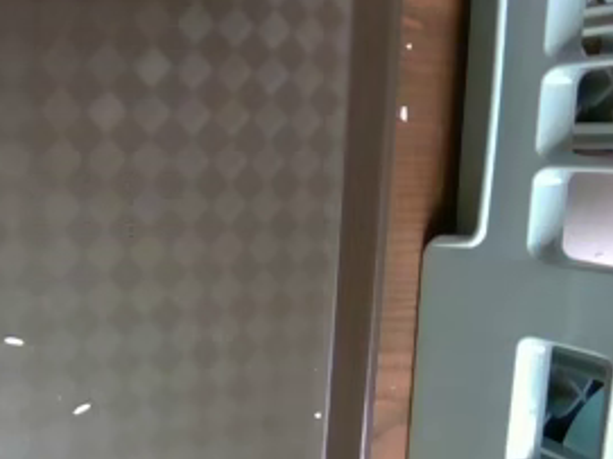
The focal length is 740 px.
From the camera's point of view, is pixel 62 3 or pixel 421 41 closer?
pixel 62 3

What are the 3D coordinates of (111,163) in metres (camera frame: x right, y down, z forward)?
(-0.074, -0.025, 0.272)

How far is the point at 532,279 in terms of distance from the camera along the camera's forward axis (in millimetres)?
320

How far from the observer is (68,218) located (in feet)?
0.867

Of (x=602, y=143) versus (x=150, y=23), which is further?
(x=602, y=143)

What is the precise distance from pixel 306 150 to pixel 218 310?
78mm

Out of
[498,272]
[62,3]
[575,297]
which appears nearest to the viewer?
[62,3]

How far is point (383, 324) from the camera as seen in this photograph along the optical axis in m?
0.357

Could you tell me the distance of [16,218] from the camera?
25.3cm

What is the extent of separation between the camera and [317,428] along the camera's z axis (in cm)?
34.0

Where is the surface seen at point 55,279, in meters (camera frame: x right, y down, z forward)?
(-0.094, 0.018, 0.263)

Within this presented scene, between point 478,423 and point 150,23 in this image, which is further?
point 478,423

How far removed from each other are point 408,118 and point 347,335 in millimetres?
103

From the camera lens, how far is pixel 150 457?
11.56 inches

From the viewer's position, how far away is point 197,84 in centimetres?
28.9

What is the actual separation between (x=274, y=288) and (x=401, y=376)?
0.090 meters

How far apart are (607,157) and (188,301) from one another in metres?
0.170

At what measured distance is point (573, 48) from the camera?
1.021ft

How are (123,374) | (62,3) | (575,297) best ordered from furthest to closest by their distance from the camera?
(575,297) → (123,374) → (62,3)

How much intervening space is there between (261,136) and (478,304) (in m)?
0.123

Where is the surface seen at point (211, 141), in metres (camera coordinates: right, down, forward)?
(-0.039, -0.035, 0.295)

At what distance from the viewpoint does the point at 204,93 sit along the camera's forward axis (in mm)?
291

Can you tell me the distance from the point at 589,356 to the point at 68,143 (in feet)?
0.722
